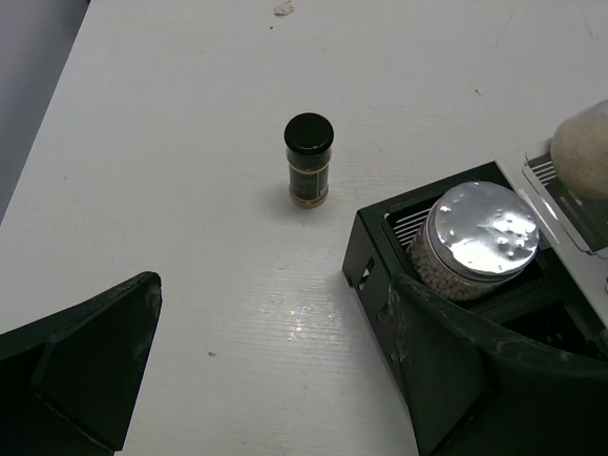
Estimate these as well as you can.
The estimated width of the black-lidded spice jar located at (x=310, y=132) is 3.5 centimeters.
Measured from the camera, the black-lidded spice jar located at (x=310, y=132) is 33.7 centimeters away.
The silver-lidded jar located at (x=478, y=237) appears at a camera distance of 22.1 centimeters.
